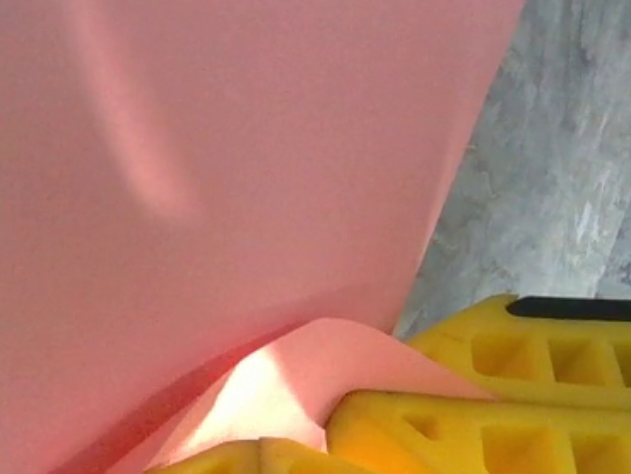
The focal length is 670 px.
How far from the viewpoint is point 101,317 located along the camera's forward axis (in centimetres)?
6.3

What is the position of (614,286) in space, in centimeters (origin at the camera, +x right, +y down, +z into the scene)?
(27.8, 4.6, 66.0)

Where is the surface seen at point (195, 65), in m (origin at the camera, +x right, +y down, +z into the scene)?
(-0.012, -0.016, 0.063)

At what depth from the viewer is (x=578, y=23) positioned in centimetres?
19.9

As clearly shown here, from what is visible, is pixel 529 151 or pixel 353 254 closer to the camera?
pixel 353 254

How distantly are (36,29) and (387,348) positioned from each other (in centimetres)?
8.2

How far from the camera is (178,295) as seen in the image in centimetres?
7.3

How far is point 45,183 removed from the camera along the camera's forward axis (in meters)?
0.052

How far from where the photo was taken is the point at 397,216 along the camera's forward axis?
121mm

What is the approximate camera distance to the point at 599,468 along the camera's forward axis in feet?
0.352

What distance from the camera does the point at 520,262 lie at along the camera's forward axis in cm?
24.5

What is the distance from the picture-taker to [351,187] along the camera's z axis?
102 mm

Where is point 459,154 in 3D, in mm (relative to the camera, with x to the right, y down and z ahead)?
(28, -16, 137)

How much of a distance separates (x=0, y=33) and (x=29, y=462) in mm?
39

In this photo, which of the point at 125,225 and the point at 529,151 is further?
the point at 529,151

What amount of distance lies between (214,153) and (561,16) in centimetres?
13.9

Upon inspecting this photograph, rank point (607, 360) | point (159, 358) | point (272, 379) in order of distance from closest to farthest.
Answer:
point (159, 358)
point (272, 379)
point (607, 360)

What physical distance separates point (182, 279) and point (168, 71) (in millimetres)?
24

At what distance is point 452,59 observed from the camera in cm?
11.8

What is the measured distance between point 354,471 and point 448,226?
0.083 metres

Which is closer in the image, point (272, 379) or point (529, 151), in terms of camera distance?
point (272, 379)

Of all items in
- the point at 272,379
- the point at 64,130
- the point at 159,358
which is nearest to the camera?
the point at 64,130

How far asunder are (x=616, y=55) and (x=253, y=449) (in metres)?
0.245
